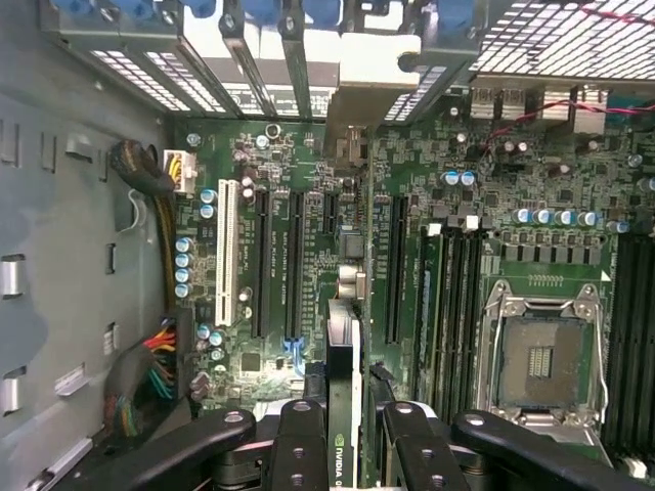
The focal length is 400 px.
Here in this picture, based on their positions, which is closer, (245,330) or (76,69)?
(76,69)

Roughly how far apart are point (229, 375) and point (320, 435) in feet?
0.572

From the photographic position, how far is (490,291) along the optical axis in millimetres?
250

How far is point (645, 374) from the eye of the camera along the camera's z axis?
9.86 inches

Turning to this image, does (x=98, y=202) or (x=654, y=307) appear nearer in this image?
(x=98, y=202)

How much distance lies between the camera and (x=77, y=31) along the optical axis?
0.134 m

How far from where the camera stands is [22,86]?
129 millimetres

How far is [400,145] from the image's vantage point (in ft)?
0.803

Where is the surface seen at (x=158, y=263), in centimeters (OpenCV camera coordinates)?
(-10.1, 0.8, 24.0)

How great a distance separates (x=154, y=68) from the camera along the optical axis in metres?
0.163

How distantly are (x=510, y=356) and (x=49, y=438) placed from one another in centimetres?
24.2

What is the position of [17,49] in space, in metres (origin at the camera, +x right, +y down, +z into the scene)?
(-0.098, -0.064, 0.127)

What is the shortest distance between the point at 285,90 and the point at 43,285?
0.130 m

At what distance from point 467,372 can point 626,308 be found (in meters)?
0.108

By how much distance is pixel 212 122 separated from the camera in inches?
9.56

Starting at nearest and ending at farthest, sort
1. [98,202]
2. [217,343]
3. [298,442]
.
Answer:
[298,442], [98,202], [217,343]

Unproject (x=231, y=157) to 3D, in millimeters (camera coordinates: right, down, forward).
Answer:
(-57, -57, 244)

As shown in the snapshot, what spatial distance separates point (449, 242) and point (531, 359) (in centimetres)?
9.2

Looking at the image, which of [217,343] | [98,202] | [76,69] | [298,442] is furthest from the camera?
[217,343]

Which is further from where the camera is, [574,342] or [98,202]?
[574,342]

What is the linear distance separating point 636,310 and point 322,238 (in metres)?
0.200

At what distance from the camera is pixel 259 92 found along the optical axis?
196 mm

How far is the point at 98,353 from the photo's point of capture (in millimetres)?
182
